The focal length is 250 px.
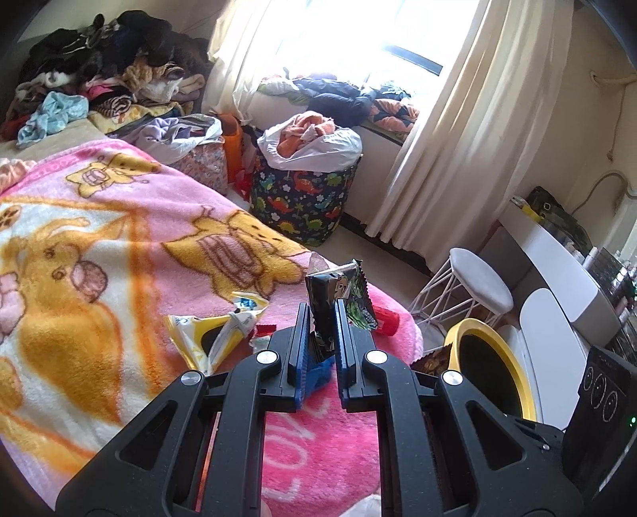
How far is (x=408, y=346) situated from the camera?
0.320 metres

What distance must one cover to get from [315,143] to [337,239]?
0.618 meters

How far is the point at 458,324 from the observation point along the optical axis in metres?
0.310

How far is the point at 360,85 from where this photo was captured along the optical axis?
53.07 inches

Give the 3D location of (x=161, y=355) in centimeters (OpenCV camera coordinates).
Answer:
(-14.2, 9.3, 17.6)

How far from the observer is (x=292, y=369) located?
0.073m

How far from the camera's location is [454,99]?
910 mm

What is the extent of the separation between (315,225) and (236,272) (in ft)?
3.164

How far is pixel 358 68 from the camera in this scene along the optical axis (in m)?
1.470

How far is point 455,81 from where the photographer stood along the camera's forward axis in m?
0.863

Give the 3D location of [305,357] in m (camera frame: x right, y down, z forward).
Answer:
(-0.005, 0.039, 0.085)

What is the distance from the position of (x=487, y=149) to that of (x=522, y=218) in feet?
1.346

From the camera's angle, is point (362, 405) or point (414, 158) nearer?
point (362, 405)

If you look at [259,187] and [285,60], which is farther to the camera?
[285,60]

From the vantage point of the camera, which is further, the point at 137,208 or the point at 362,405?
the point at 137,208

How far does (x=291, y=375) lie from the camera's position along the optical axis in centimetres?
7.1

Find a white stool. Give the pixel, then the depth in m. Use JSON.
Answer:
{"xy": [478, 286], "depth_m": 0.713}

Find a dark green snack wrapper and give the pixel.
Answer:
[342, 296]

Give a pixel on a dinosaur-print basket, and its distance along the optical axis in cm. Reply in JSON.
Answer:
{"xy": [303, 199], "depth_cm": 113.6}

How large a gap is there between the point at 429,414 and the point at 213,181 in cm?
142.2
